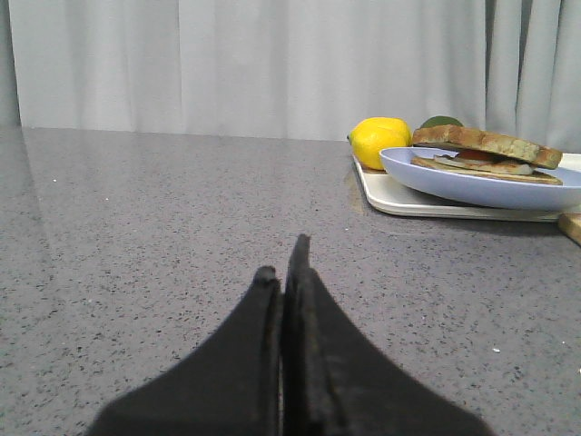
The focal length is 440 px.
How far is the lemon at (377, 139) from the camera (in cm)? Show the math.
Physical size: about 5.8 cm
Edge pixels: (357, 159), (389, 129)
Size in the image = sqrt((389 - 357)^2 + (159 - 129)^2) = 44 px
Distance from the camera = focal length * physical size / size in the image = 440 * 5.8 / 44 = 58.0 cm
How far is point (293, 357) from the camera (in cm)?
8.9
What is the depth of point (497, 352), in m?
0.26
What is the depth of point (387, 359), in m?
0.07
